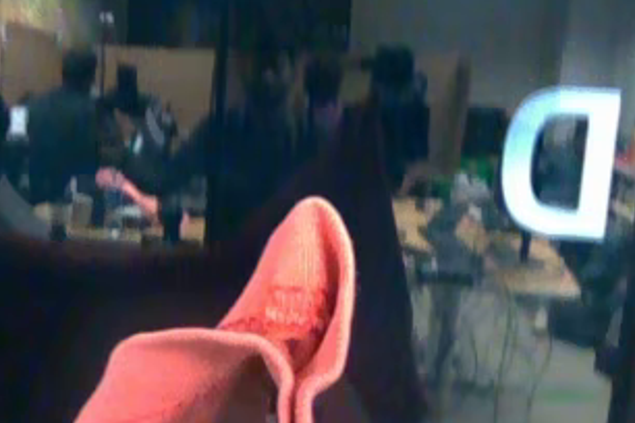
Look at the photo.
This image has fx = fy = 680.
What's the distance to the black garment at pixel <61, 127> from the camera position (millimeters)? About 433 mm.
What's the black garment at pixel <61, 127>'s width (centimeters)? About 4.6 cm.
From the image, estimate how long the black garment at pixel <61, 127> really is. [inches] About 2.6 in.
